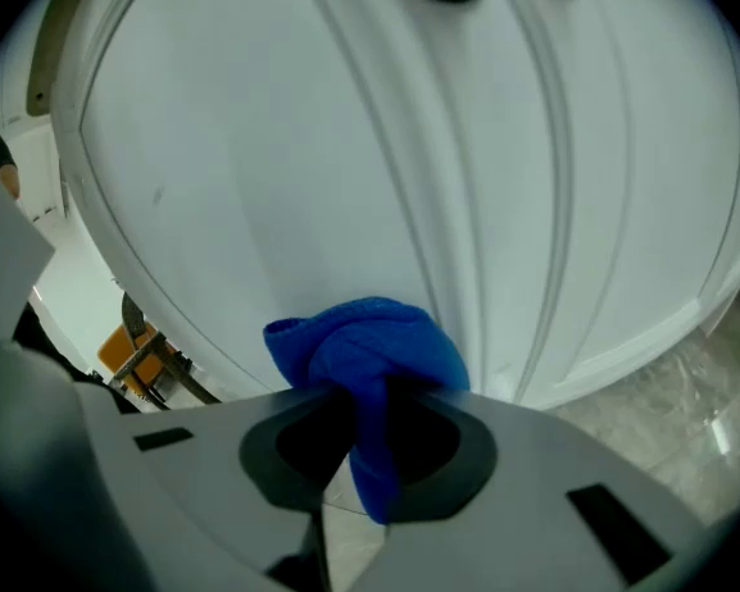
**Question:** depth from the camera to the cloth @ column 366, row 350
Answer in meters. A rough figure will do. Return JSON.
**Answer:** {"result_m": 0.10}

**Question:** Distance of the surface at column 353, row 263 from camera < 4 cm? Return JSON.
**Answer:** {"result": false}

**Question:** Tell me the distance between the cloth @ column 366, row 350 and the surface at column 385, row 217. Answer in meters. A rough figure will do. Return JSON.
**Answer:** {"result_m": 0.06}

